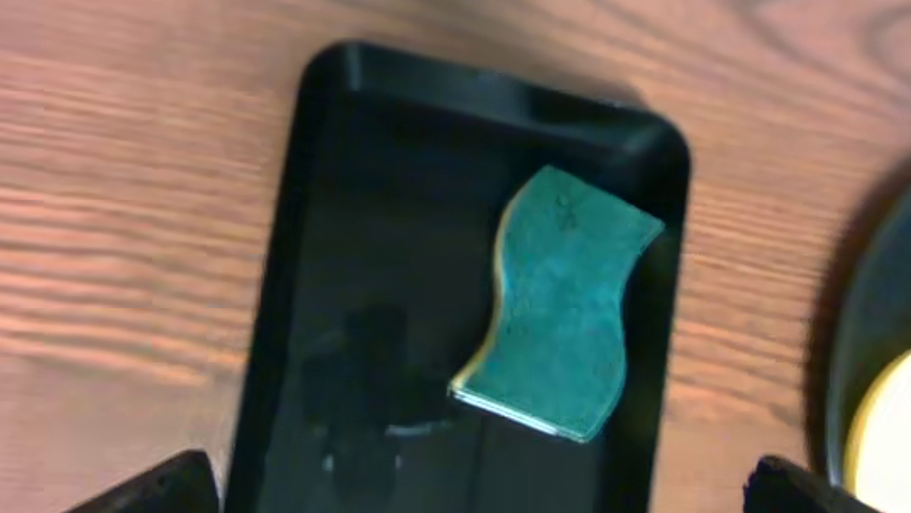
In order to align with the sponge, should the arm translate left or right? Relative to the gripper, the sponge is on the right.
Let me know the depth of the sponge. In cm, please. Relative to the camera, the sponge sits at a depth of 26.0 cm.
